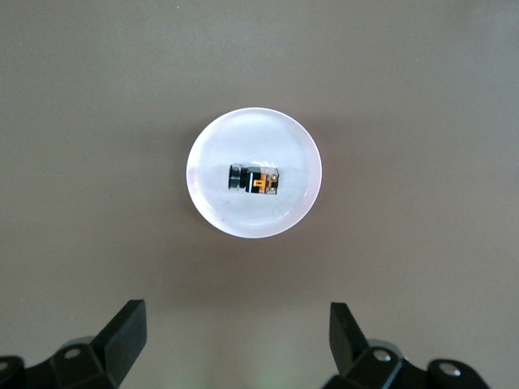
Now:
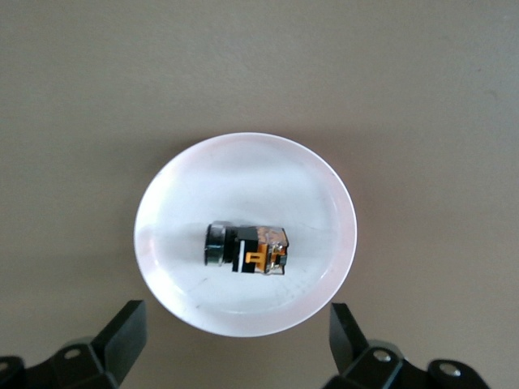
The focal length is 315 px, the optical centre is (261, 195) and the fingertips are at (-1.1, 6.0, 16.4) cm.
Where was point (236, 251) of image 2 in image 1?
[248, 179]
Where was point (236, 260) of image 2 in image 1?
[247, 185]
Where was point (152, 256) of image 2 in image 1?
[196, 186]
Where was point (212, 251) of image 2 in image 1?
[233, 181]
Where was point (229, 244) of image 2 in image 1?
[243, 175]
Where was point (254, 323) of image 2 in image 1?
[259, 229]
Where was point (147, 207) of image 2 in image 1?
[193, 155]
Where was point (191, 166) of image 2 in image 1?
[219, 129]
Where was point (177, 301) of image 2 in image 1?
[211, 215]
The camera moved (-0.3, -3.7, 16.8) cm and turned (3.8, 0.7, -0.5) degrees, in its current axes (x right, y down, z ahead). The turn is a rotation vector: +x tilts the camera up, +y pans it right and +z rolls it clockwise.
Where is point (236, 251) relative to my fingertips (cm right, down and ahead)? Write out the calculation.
Match in image 1: (248, 179)
Lens distortion: small
With the camera's turn undone = (248, 179) rotated by (-3.8, -0.7, 0.5) degrees = (244, 200)
Disparity in y = 200 − 251 = -51 px
Pixels from centre = 200 − 195 = 5 px
Depth = (focal length × move down − pixels from centre × move ahead) / disparity = (315 × (-3.7) − 5 × 16.8) / (-51) = (-1165.5 − 84) / (-51) = -1249.5 / (-51) = 24.5 cm
Right of the camera = (x − centre x) × depth / focal length = (236 − 261) × 24.5 / 315 = -1.9 cm
Down from the camera = (y − centre y) × depth / focal length = (251 − 195) × 24.5 / 315 = 4.4 cm
From the fingertips = (right, down, depth) − fingertips = (-1.9, 4.4, 24.5) − (-1.1, 6.0, 16.4) = (-0.8, -1.6, 8.1) cm
Is that point where the fingertips would close? no
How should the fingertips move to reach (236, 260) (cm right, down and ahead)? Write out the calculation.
Match in image 1: (247, 185)
Lens distortion: small
With the camera's turn undone = (247, 185) rotated by (-3.8, -0.7, 0.5) degrees = (243, 206)
Disparity in y = 206 − 260 = -54 px
Pixels from centre = 206 − 195 = 11 px
Depth = (focal length × move down − pixels from centre × move ahead) / disparity = (315 × (-3.7) − 11 × 16.8) / (-54) = (-1165.5 − 184.8) / (-54) = -1350.3 / (-54) = 25.0 cm
Right of the camera = (x − centre x) × depth / focal length = (236 − 261) × 25.0 / 315 = -2.0 cm
Down from the camera = (y − centre y) × depth / focal length = (260 − 195) × 25.0 / 315 = 5.2 cm
From the fingertips = (right, down, depth) − fingertips = (-2.0, 5.2, 25.0) − (-1.1, 6.0, 16.4) = (-0.9, -0.8, 8.6) cm
Is that point where the fingertips would close? no
